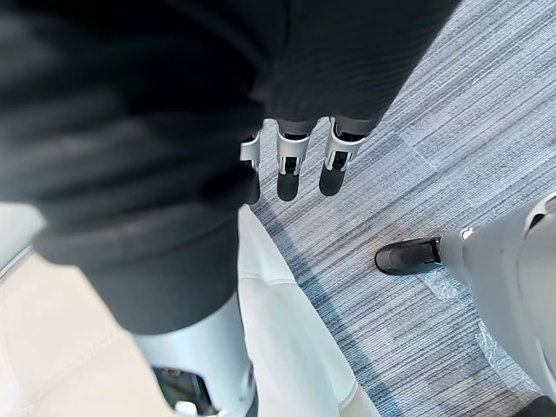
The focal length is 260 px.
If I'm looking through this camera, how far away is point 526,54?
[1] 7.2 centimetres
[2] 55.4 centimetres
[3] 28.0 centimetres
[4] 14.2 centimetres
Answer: 2
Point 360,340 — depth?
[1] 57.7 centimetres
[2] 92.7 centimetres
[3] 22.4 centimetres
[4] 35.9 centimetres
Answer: 1
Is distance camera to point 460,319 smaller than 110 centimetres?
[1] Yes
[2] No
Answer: 1
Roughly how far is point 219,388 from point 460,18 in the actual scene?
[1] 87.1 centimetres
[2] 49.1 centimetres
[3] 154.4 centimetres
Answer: 1
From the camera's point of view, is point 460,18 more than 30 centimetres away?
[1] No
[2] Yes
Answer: 2
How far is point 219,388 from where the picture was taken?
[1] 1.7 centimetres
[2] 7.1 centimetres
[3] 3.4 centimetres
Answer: 2
